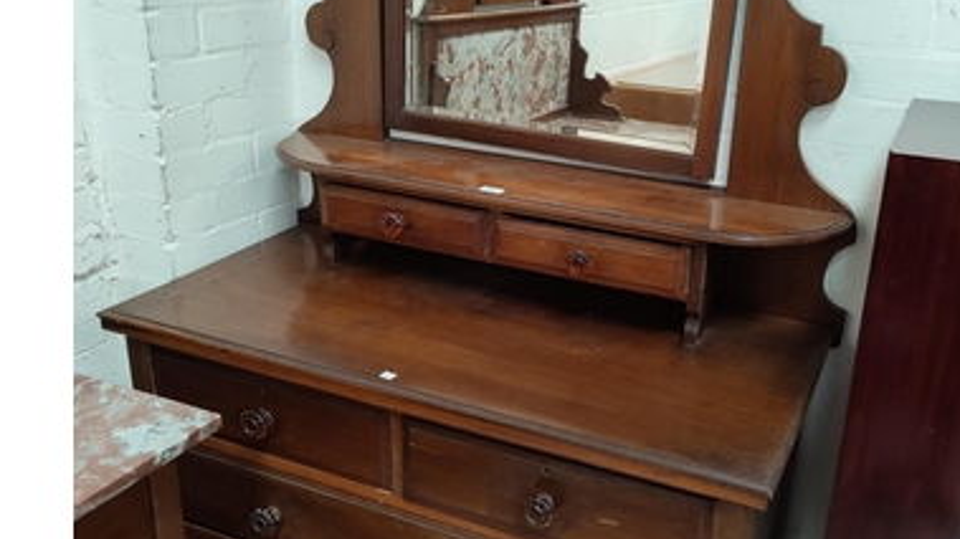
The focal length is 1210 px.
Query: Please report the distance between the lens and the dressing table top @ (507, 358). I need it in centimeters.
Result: About 186.6 cm.
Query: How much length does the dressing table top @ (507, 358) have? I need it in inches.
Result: About 43.0 in.
